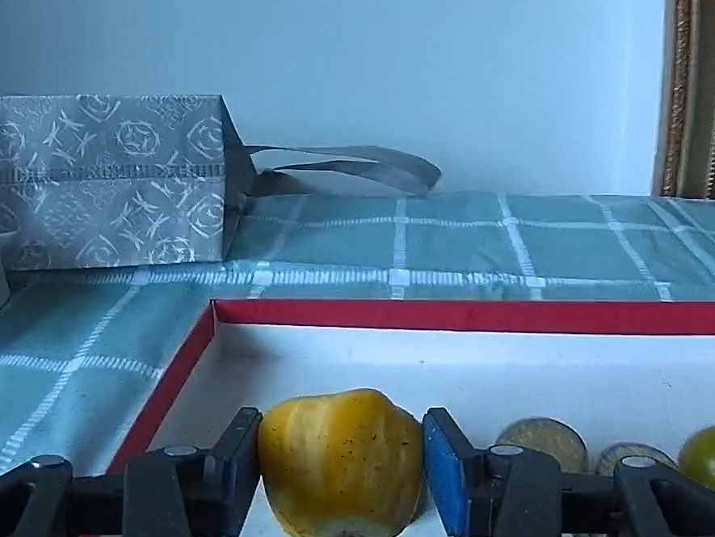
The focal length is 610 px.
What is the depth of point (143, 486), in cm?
8.6
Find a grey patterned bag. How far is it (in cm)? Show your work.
Location: (90, 181)
Edge pixels: (164, 96), (166, 263)
Apparent span = sqrt((166 - 164)^2 + (263 - 96)^2) = 167 px
Actual span ≈ 11.5 cm
Distance = focal length * actual span / apparent span = 610 * 11.5 / 167 = 42.0 cm
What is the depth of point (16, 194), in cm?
40.6
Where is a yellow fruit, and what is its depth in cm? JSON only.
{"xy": [338, 458], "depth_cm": 12.7}
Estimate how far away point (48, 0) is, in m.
0.64
